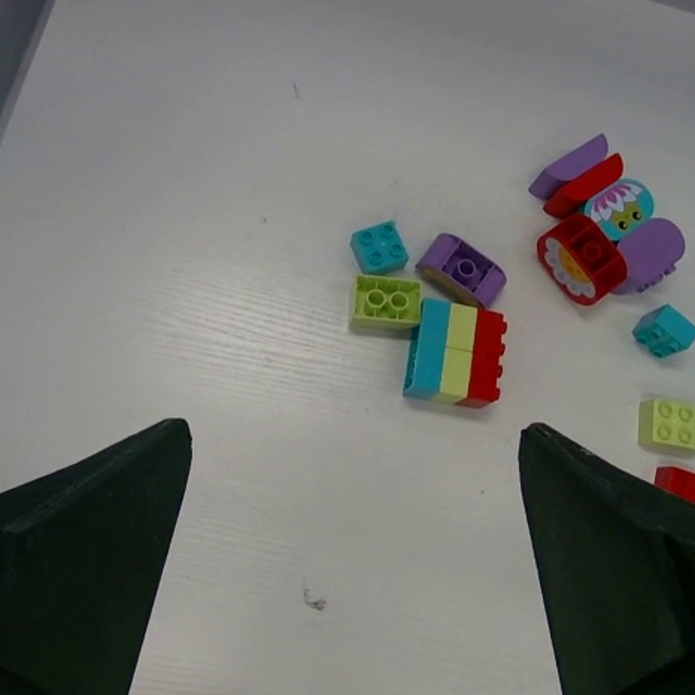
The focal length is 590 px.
Q1. In a right-to-left scan of the image, is the purple brick seen at x=452, y=264 met before or after the midpoint?
A1. before

Q2. If a finger tracing straight across the picture must touch the yellow-green brick seen at x=670, y=424 before the purple brick seen at x=452, y=264, does it start from the left or right?
A2. right

